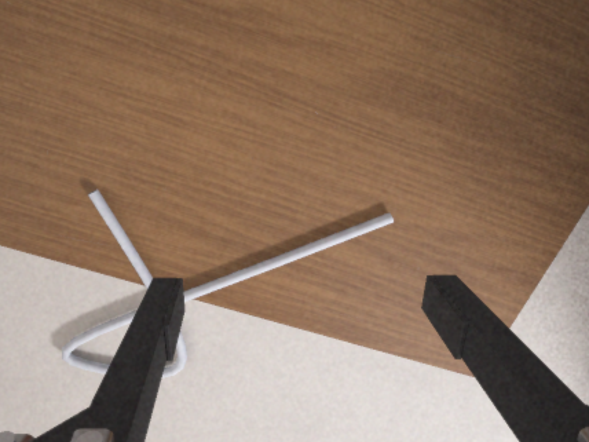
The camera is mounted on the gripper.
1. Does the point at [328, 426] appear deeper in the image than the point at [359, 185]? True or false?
true
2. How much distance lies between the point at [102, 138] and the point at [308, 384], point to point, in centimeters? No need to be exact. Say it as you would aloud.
twenty-two centimetres
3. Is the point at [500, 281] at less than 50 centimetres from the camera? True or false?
true
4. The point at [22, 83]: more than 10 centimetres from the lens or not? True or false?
true
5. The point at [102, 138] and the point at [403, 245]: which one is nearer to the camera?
the point at [102, 138]
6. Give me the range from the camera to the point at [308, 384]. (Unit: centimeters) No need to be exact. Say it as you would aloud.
thirty centimetres
